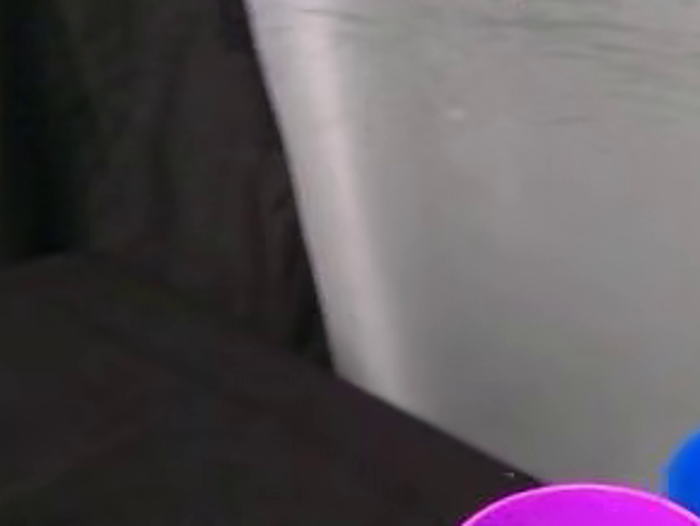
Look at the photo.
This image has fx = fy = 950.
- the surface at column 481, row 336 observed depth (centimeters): 97.0
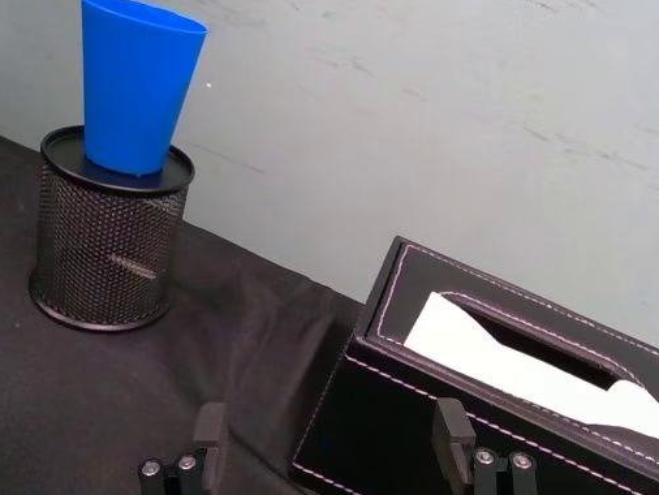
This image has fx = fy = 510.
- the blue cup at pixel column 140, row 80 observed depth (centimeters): 24.5
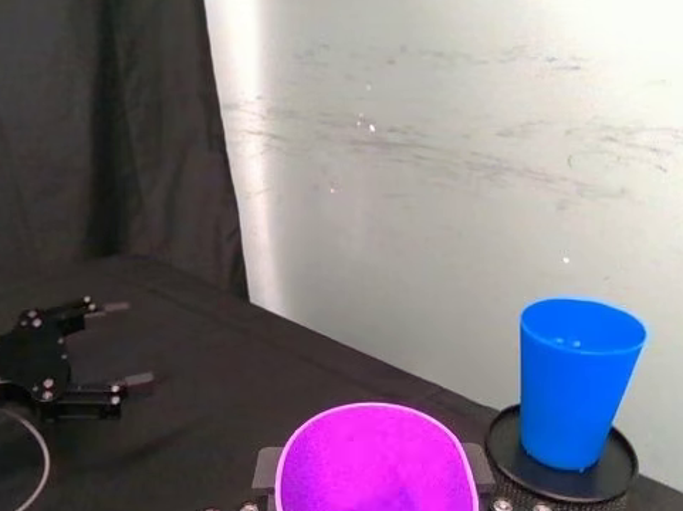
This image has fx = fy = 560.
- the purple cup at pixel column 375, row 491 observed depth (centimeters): 16.4
